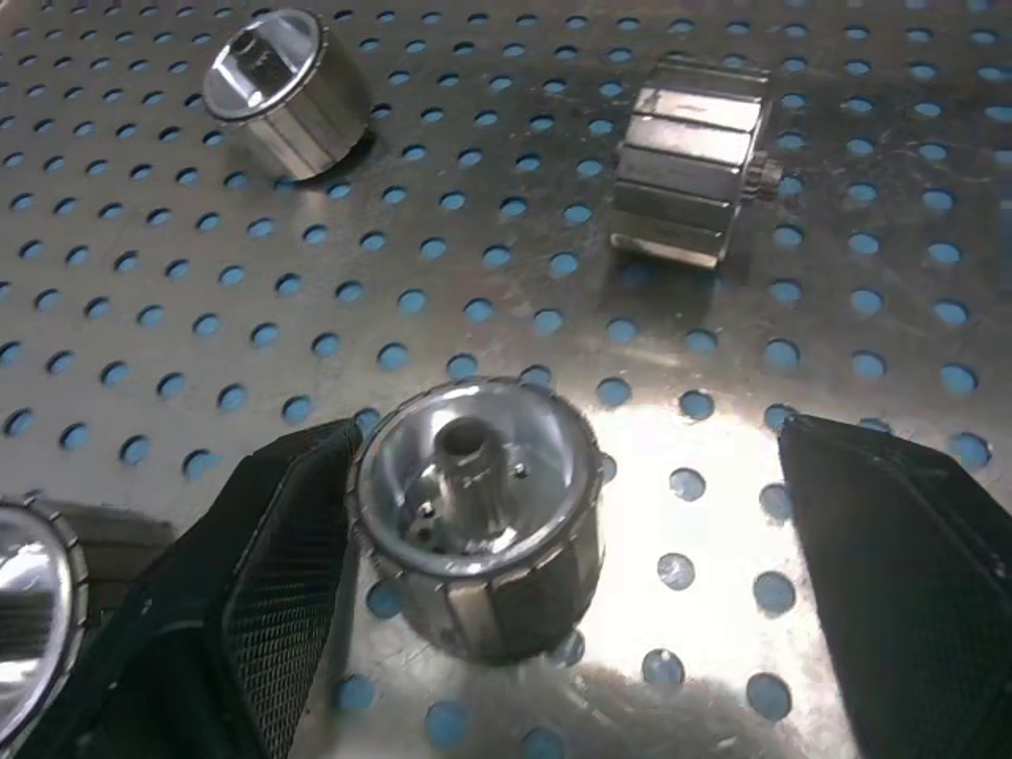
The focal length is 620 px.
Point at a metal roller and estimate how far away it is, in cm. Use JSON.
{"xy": [476, 483], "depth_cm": 8.0}
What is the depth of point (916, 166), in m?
0.129
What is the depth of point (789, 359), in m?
0.111
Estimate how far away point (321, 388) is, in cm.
11.9
